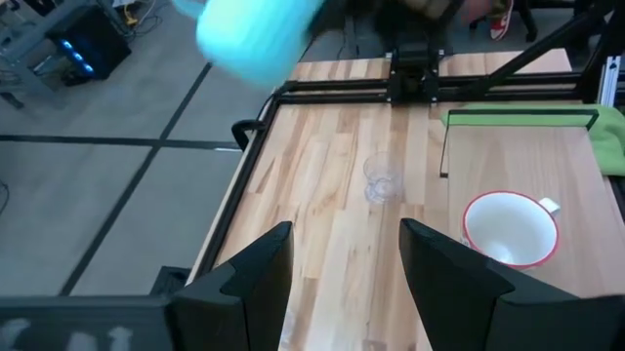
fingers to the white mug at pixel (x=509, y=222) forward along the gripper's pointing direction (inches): 8
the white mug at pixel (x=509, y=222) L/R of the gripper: right
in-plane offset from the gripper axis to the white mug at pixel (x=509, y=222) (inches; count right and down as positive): [8, 4]
